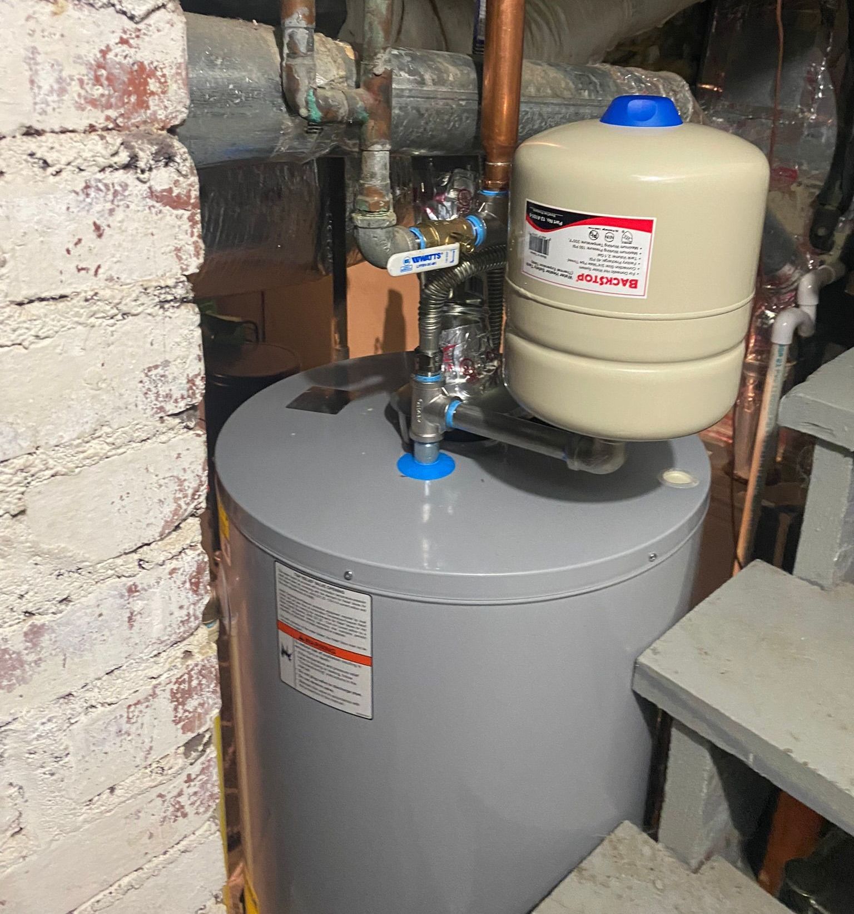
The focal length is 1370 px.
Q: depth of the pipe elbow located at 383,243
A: The range from the camera to the pipe elbow located at 383,243 is 1.241m.
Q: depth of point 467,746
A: The range from the camera to point 467,746 is 1.261m.
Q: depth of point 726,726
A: The range from the camera to point 726,726 is 1.269m.
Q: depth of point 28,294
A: The range from the camera to point 28,294 is 0.991m.
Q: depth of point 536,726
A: The range from the camera to point 536,726 is 1.265m.
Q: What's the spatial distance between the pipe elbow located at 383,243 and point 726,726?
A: The straight-line distance between the pipe elbow located at 383,243 and point 726,726 is 0.546m.
